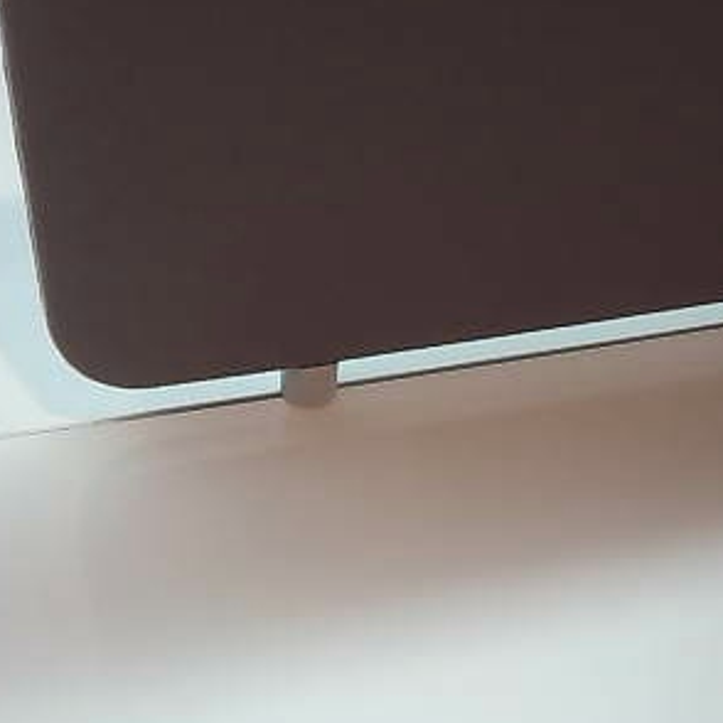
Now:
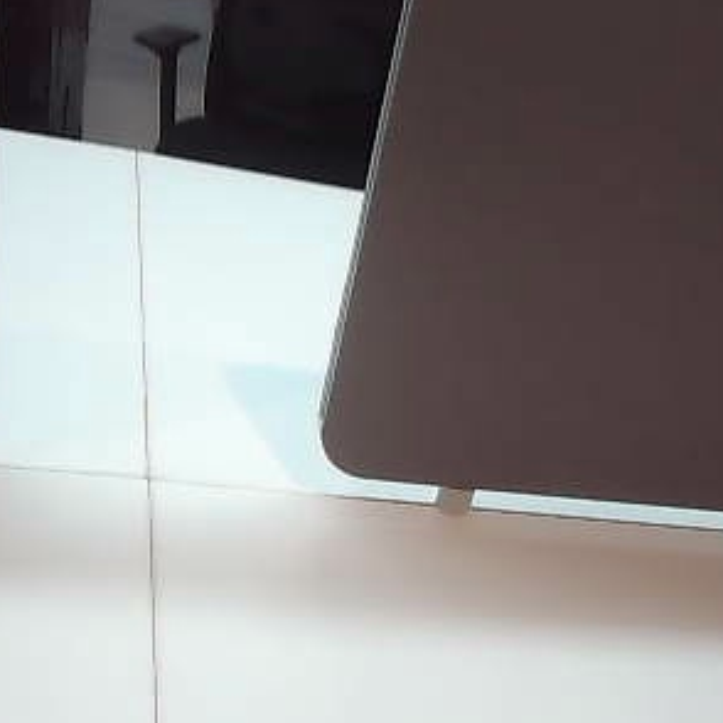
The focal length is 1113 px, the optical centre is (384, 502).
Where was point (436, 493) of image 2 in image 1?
[279, 378]
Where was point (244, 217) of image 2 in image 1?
out of view
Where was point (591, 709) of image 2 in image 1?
out of view
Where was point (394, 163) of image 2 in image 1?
out of view
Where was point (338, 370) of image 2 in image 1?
[34, 227]
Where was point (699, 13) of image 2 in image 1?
out of view
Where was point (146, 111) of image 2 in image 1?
out of view
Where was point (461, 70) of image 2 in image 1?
out of view
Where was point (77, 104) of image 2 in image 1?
out of view
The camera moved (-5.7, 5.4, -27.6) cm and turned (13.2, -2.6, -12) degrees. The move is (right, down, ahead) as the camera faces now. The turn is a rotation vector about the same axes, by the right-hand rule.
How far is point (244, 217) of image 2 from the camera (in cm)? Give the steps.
Same point in image 1: out of view, so can't triangulate
Estimated depth ~ 117.3 cm
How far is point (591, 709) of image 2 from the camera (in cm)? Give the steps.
Same point in image 1: out of view, so can't triangulate
Estimated depth ~ 59.2 cm
